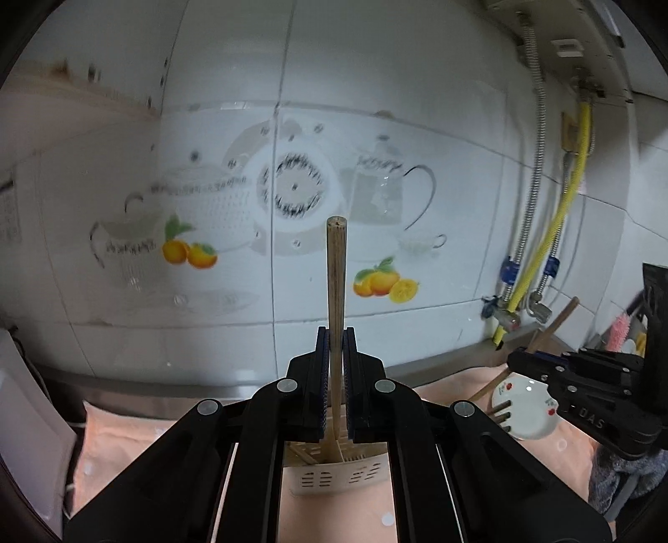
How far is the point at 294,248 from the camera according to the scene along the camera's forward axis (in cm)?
28.1

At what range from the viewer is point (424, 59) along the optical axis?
226mm

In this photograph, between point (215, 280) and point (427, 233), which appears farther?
point (427, 233)

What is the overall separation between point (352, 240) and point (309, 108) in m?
0.156

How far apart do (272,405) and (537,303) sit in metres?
0.568

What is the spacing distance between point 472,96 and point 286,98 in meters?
0.254

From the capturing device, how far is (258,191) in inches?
9.67

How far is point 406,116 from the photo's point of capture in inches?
9.96

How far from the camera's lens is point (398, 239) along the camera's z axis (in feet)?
1.028

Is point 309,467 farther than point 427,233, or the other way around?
point 427,233

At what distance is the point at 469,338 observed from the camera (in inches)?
17.67

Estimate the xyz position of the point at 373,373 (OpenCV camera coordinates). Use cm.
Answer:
(1.3, 3.7, 8.7)

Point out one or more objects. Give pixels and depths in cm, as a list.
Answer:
- white slotted holder (334,472): 22.8 cm

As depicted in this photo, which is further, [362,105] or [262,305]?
[262,305]

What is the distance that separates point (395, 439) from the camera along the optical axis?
62mm

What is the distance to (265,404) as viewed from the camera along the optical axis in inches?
2.66

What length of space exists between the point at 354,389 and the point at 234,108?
0.257m

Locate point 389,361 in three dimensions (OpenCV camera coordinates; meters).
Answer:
(0.088, 0.153, 0.401)
